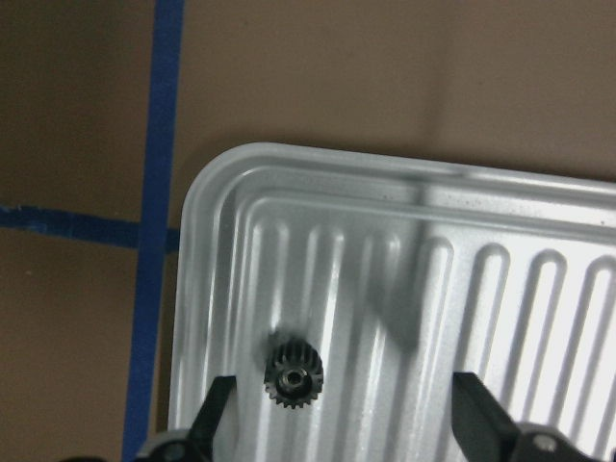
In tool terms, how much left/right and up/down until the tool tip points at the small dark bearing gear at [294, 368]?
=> left 18 millimetres, then up 8 millimetres
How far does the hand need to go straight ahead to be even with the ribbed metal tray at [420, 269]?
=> 9 millimetres
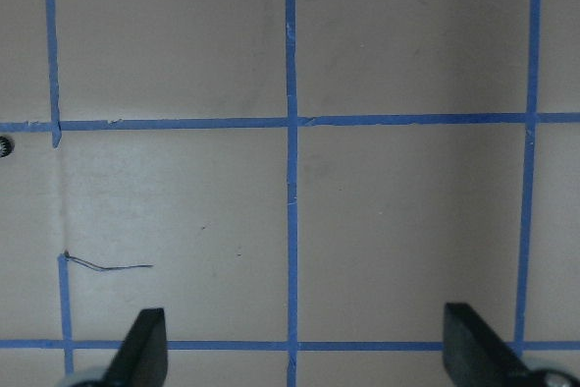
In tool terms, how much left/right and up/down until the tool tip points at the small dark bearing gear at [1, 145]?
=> left 290 millimetres, then up 28 millimetres
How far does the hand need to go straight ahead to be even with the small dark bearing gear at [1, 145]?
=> 318 millimetres
